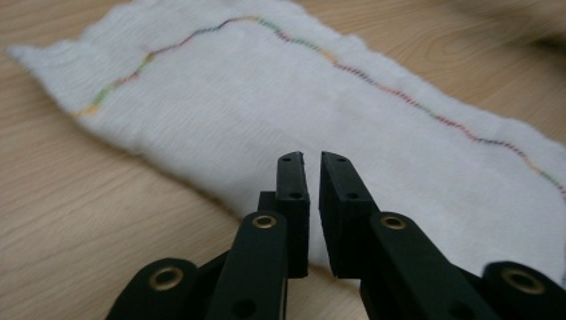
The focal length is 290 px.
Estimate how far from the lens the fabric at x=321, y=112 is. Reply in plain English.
The camera is 151 millimeters from the fabric at x=321, y=112.
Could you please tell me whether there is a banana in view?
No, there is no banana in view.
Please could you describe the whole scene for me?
A white cloth with a decorative line near its edge lies on a light wooden surface. The black jaws of a gripper reach in from the bottom of the photo, close together over the near edge of the cloth. A blurry, darker patch is visible in the top right corner.
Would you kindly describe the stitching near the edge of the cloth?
It is a thin line of multicoloured stitching that changes between shades such as red, green and yellow.
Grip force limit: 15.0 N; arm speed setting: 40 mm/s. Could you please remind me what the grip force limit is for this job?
The grip force limit for this job is 15.0 N.
